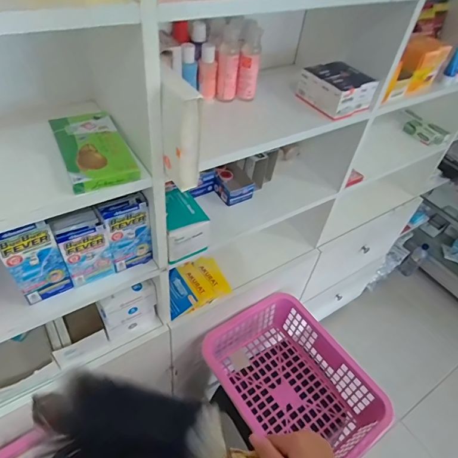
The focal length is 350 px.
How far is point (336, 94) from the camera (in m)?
0.68
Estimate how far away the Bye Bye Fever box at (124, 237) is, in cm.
61.5
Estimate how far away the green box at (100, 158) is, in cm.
52.4
